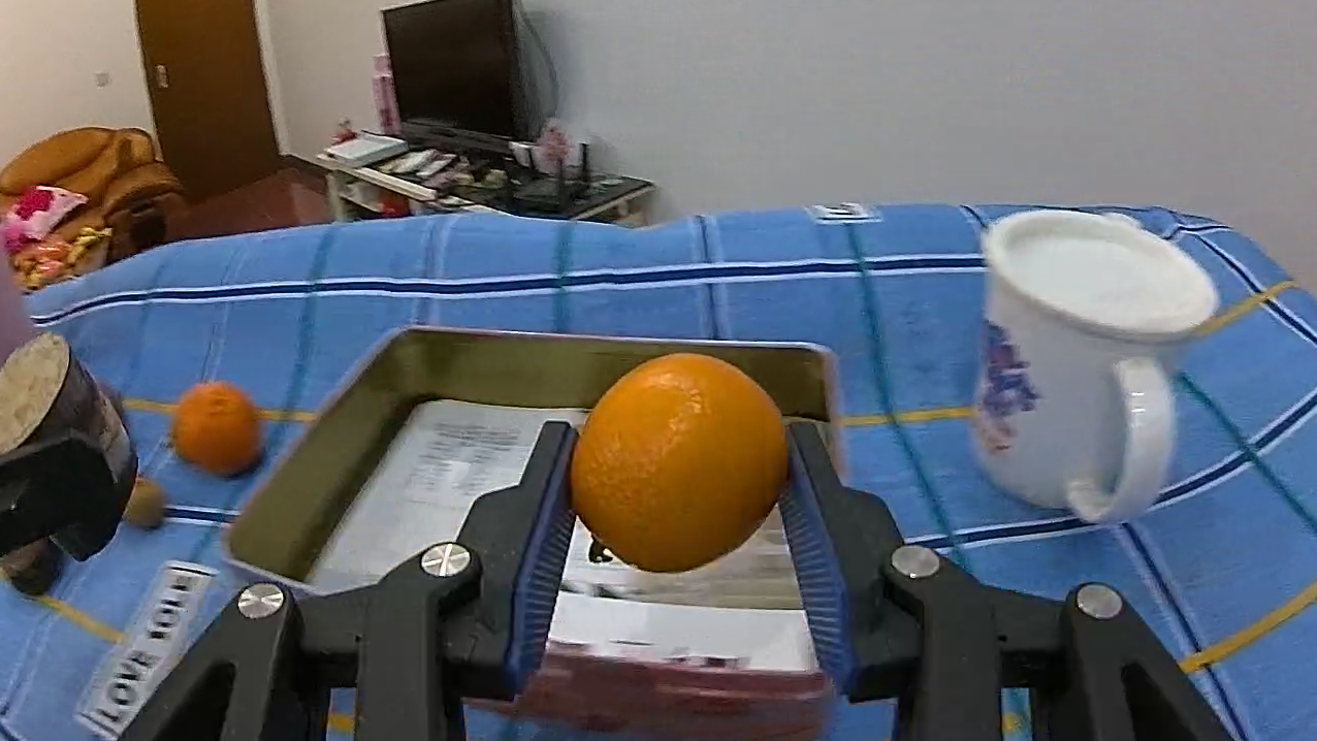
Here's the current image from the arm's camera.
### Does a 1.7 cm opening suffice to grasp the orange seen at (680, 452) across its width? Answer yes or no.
No

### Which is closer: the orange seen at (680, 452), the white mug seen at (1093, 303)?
The orange

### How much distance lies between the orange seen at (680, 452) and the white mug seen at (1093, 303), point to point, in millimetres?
Roughly 167 mm

